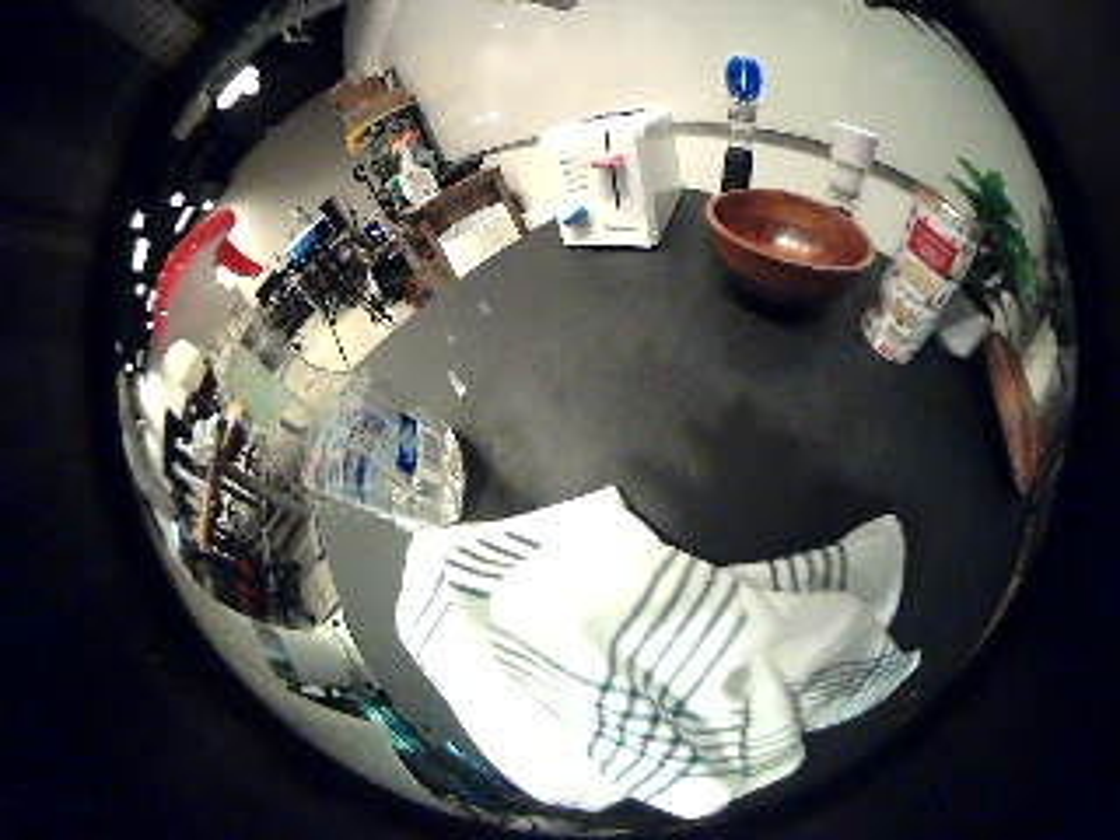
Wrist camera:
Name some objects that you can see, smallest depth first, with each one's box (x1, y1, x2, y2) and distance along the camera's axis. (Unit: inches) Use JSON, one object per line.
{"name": "clear plastic container", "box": [301, 388, 466, 528], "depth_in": 5.0}
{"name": "brown wooden bowl", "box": [707, 189, 875, 304], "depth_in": 11.2}
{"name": "white toaster", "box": [542, 108, 679, 248], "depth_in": 11.5}

